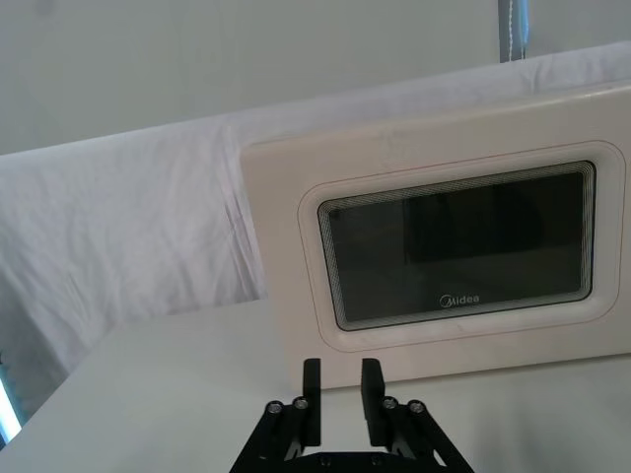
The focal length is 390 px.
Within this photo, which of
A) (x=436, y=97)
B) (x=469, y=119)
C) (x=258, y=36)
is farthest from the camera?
(x=258, y=36)

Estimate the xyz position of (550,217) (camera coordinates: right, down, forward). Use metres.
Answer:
(0.199, -0.017, 0.332)

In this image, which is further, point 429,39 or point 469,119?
point 429,39

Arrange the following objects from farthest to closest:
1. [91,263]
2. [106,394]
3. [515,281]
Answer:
[91,263] > [106,394] > [515,281]

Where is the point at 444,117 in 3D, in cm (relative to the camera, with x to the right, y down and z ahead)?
(9.8, -9.4, 30.4)

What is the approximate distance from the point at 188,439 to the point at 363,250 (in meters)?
0.264

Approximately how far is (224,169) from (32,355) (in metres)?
0.534

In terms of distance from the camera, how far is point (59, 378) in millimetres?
764

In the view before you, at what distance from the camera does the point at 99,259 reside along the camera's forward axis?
2.319ft

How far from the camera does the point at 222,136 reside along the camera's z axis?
65.5 cm

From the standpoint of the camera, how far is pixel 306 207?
0.329 meters

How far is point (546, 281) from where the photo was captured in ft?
1.151

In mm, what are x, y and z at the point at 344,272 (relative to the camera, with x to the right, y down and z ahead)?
(24, 32, 353)

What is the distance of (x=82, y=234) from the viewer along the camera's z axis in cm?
69.5

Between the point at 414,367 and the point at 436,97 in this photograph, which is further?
the point at 436,97

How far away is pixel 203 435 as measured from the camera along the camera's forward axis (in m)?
0.397

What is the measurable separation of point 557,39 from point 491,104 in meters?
0.755

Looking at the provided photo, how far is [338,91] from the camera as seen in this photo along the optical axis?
2.902 feet

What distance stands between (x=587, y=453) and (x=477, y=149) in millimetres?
250

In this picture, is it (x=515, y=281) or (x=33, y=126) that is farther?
(x=33, y=126)

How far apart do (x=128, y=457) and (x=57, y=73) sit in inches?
33.62

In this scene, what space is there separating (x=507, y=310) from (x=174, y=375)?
405mm

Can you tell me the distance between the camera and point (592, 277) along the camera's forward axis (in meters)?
0.347
